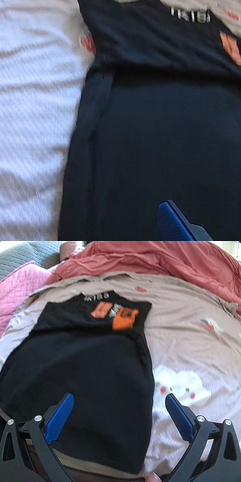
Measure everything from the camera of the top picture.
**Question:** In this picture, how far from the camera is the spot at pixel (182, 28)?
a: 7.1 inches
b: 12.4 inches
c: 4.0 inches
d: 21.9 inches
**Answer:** b

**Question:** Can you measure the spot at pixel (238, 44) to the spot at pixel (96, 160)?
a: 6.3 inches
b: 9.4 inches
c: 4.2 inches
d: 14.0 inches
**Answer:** d

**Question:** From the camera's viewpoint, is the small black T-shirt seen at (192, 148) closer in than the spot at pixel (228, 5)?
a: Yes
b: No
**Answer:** a

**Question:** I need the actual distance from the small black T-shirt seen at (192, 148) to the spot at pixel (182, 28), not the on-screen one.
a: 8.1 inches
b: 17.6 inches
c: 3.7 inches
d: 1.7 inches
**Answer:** a

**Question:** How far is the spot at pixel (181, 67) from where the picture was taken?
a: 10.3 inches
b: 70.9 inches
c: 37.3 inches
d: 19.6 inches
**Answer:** a

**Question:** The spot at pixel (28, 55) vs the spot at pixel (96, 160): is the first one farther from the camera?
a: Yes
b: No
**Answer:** a

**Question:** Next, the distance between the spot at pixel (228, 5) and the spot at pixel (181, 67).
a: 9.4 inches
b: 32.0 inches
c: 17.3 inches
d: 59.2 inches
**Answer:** c

